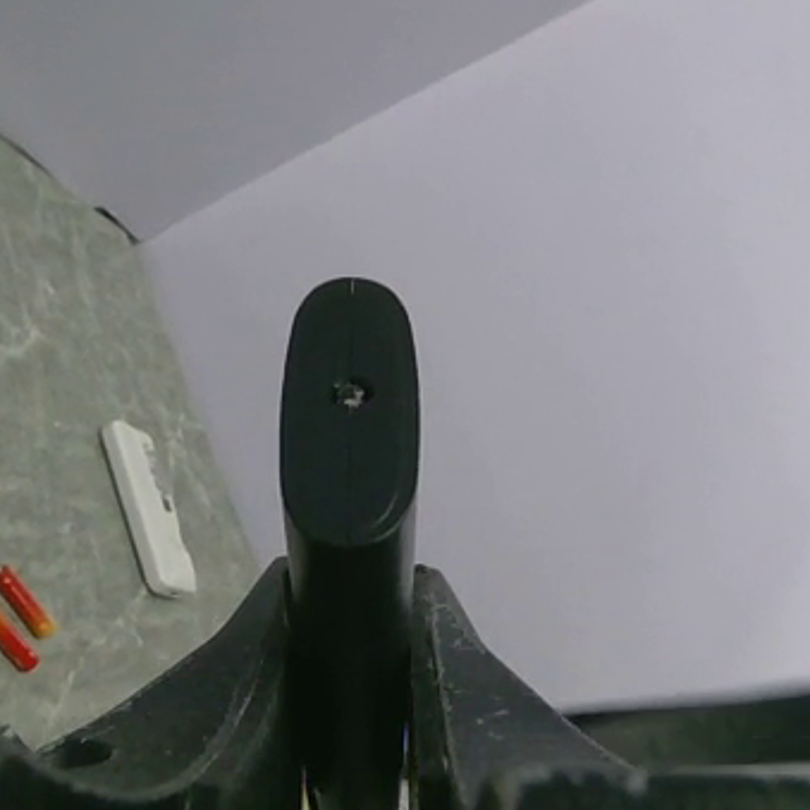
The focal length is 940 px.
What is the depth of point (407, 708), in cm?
8.9
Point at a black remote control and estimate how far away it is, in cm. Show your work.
Pixel: (352, 457)
Opposite edges: (292, 629), (407, 629)
Apparent span = 407 - 292 = 115 px
Real span: about 1.2 cm
Depth = focal length * real span / apparent span = 940 * 1.2 / 115 = 9.8 cm
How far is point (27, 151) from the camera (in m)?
0.82
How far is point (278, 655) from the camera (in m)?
0.10
